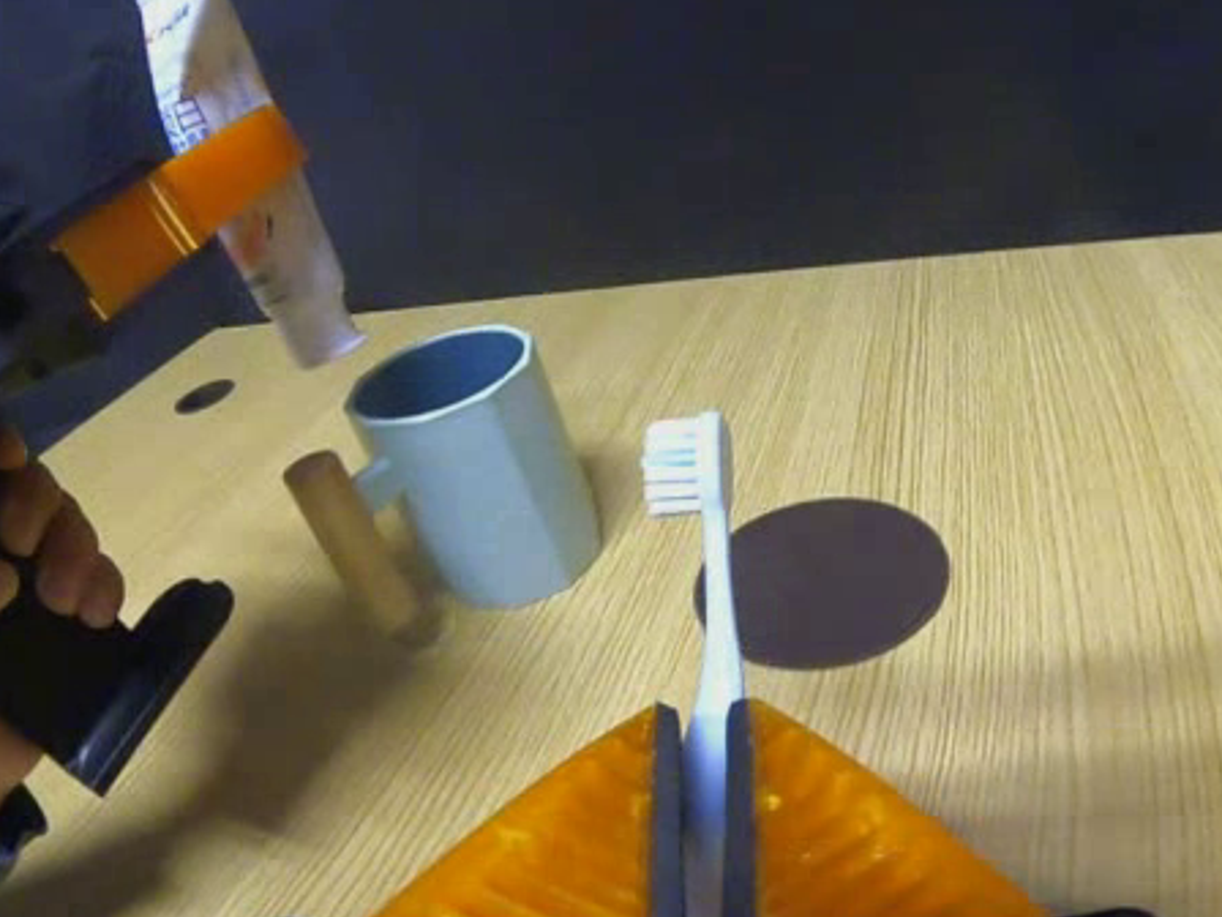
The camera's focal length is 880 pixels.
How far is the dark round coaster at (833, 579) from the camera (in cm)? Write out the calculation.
Real size ≈ 7.7 cm
Edge pixels: (735, 598), (948, 563)
Size in the image = √((948 - 735)² + (598 - 563)²) = 216 px
Distance = focal length · real size / size in the image = 880 · 7.7 / 216 = 31.4 cm
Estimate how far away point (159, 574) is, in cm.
38.3
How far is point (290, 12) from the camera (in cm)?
52.7
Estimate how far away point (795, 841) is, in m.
0.097
